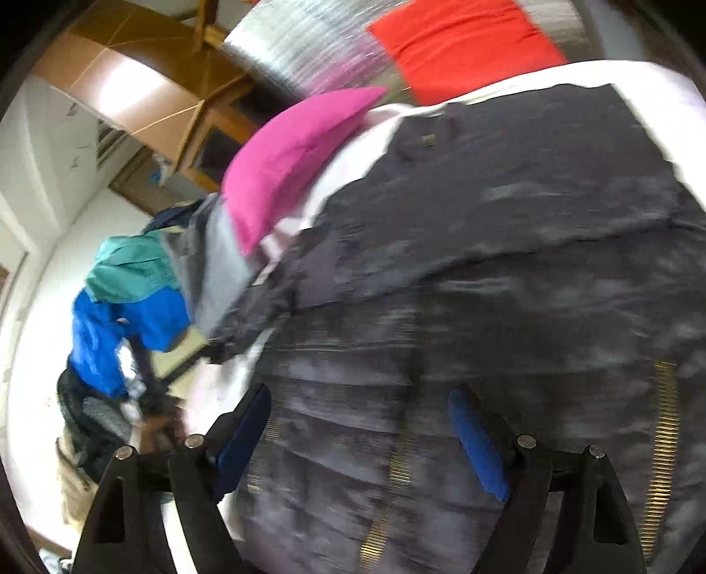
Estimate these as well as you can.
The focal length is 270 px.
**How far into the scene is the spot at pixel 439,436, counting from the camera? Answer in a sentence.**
The spot at pixel 439,436 sits 14.7 cm from the camera.

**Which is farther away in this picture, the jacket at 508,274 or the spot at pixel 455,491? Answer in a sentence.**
Between the spot at pixel 455,491 and the jacket at 508,274, the one that lies farther from the camera is the jacket at 508,274.

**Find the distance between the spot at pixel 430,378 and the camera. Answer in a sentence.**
The range from the camera to the spot at pixel 430,378 is 17.4 cm.

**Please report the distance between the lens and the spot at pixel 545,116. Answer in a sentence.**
The range from the camera to the spot at pixel 545,116 is 18.1 cm.

